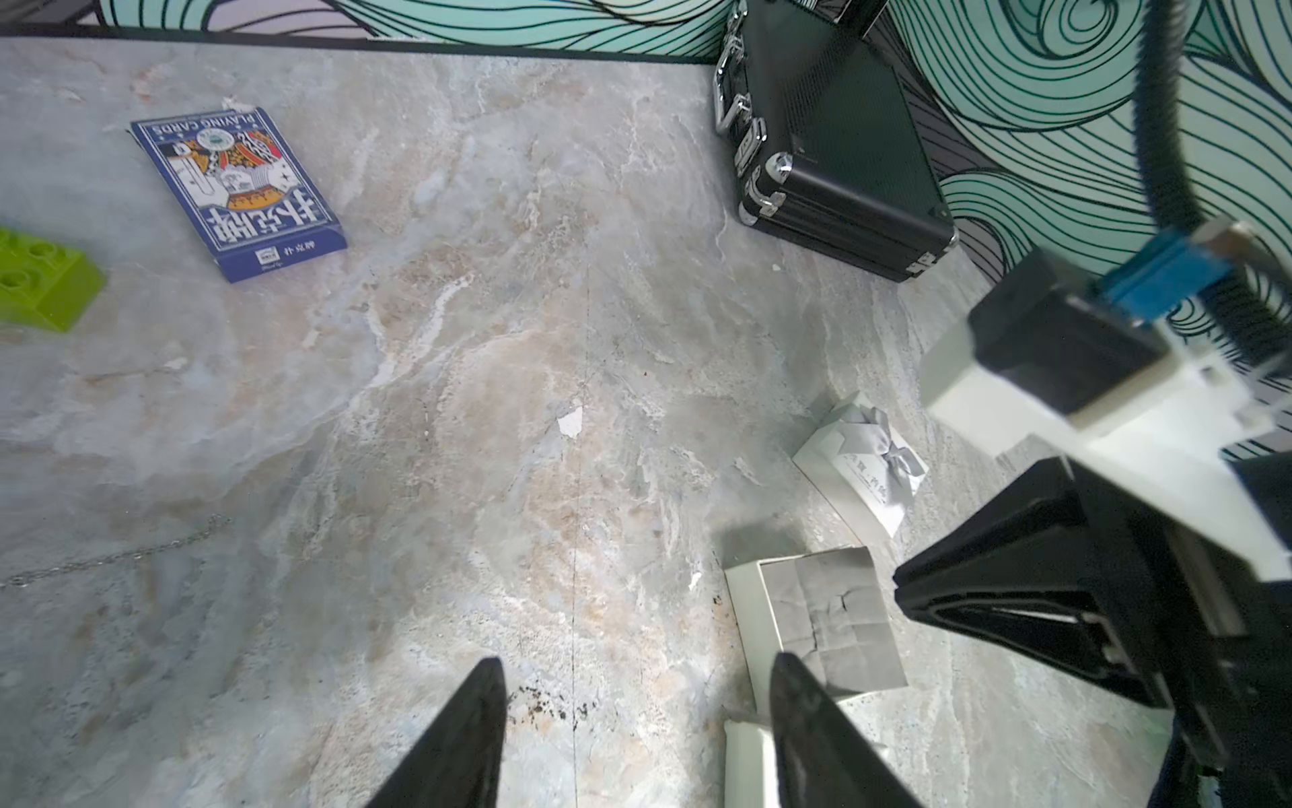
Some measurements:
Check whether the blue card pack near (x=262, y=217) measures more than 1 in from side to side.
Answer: Yes.
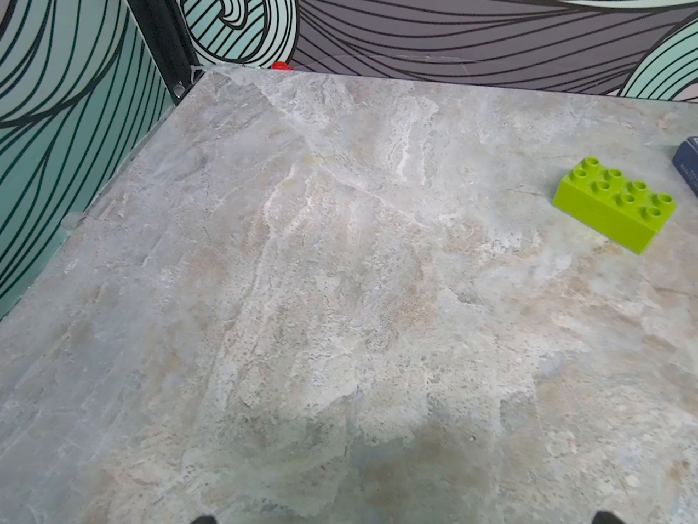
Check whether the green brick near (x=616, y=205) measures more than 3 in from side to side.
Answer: No.
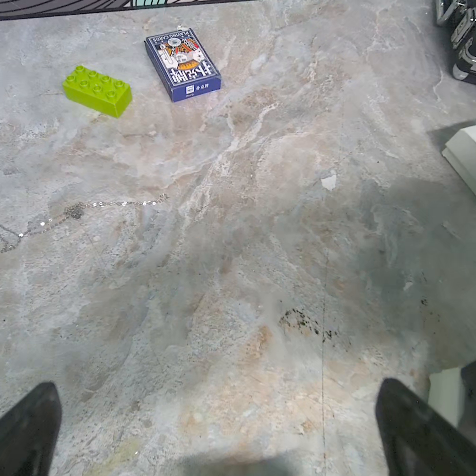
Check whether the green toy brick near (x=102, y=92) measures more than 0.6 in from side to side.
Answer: Yes.
